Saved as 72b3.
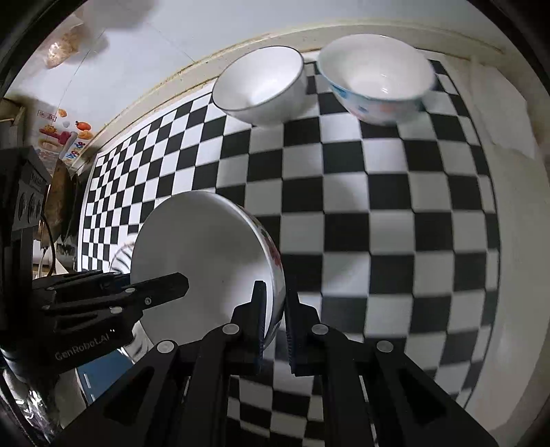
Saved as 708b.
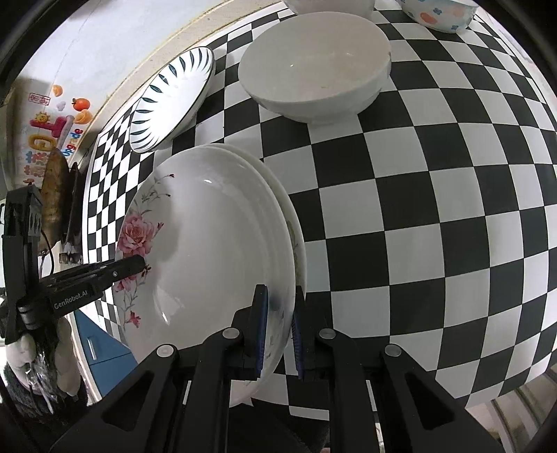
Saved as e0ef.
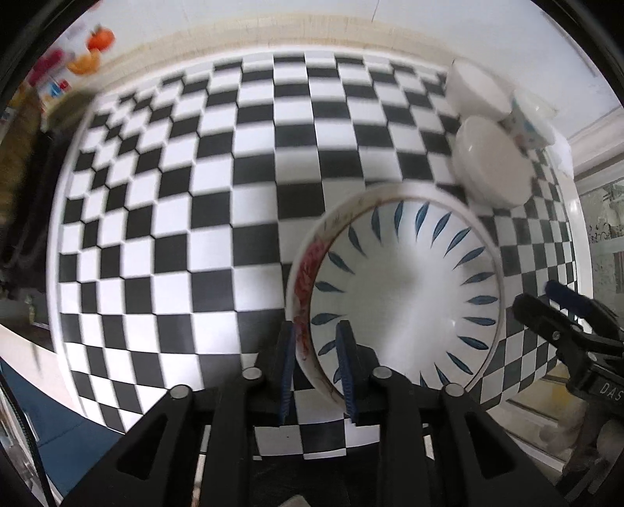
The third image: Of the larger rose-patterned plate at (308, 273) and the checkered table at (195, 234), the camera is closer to the larger rose-patterned plate.
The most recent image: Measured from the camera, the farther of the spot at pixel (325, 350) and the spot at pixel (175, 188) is the spot at pixel (175, 188).
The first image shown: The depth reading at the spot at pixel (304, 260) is two hundred thirteen millimetres.
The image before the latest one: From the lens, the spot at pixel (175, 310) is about one hundred seventy-six millimetres away.
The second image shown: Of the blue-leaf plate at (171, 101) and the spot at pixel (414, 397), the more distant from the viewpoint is the blue-leaf plate at (171, 101).
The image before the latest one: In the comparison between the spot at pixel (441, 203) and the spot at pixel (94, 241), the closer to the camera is the spot at pixel (441, 203).
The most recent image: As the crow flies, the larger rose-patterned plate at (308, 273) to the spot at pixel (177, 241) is one hundred thirty-four millimetres.
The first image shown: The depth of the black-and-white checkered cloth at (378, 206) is one hundred ninety-one millimetres.
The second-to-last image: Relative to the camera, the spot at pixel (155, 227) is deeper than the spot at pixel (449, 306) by sixty millimetres.
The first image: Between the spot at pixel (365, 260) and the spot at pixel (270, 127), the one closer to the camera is the spot at pixel (365, 260).
